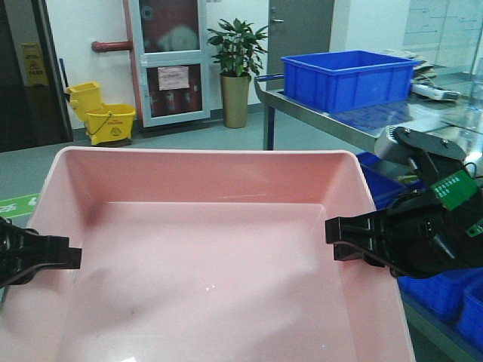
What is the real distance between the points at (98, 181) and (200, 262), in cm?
15.3
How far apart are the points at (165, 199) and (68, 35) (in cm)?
327.0
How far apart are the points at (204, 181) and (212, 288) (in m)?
0.12
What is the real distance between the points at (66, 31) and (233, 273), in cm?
334.6
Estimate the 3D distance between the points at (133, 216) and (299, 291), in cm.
21.7
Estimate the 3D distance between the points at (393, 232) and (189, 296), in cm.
22.2
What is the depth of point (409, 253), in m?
0.30
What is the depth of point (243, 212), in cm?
47.7
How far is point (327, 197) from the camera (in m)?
0.47
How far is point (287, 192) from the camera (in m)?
0.47
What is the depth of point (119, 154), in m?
0.40
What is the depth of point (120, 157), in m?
0.40
